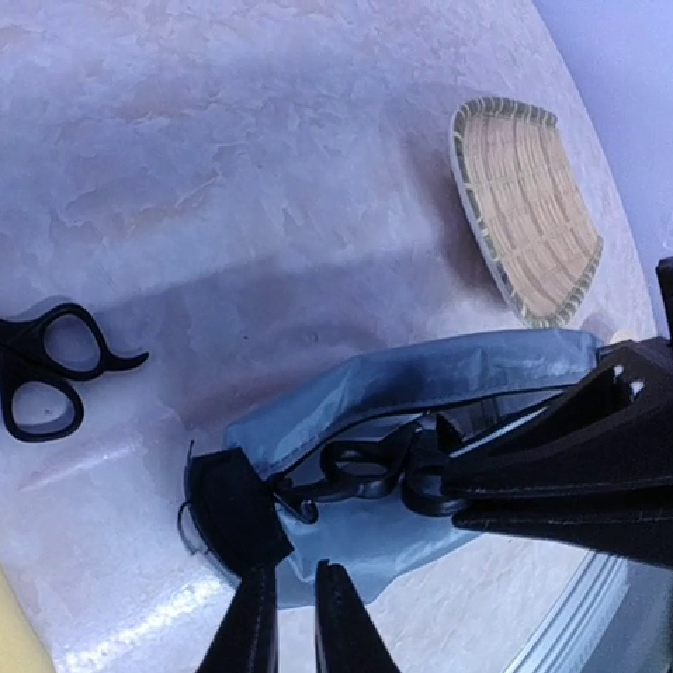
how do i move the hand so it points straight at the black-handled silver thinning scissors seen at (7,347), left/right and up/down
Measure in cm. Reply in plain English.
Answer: I'd say 10.2 centimetres left and 1.4 centimetres up.
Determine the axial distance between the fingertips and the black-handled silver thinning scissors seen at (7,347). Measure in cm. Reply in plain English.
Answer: Still 8.1 centimetres.
